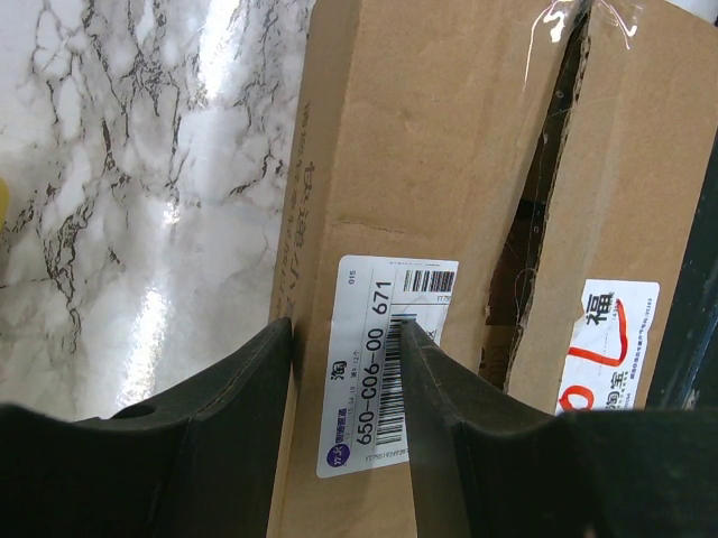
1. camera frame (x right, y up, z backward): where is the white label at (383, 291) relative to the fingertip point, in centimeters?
(1.3, 1.3, 1.5)
